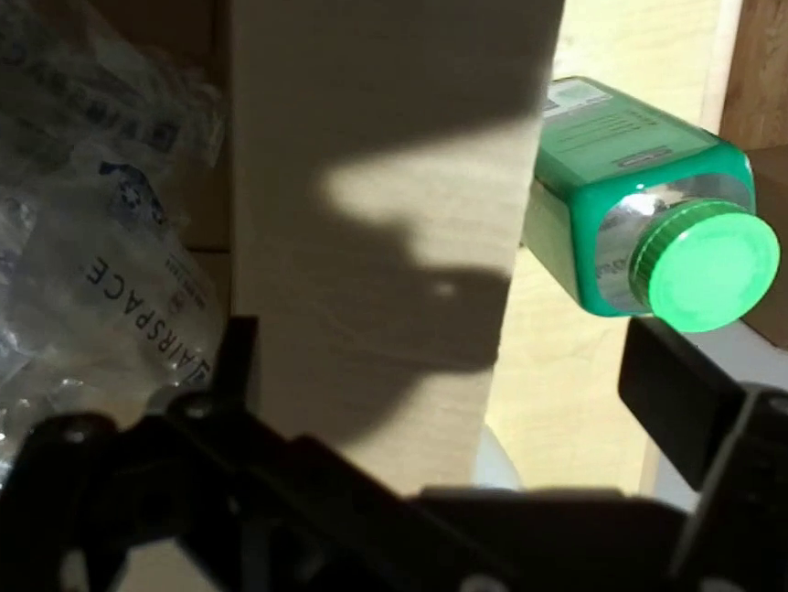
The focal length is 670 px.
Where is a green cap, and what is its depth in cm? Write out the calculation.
Pixel: (704, 268)
Edge pixels: (649, 227), (757, 301)
Apparent size = sqrt((757 - 649)**2 + (301 - 227)**2) = 131 px
Actual size ~ 5.8 cm
Depth = focal length * actual size / apparent size = 670 * 5.8 / 131 = 29.7 cm
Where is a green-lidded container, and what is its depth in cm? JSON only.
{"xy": [647, 236], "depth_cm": 29.2}
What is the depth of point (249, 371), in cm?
13.0
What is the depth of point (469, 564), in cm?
7.3
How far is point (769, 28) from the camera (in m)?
1.31
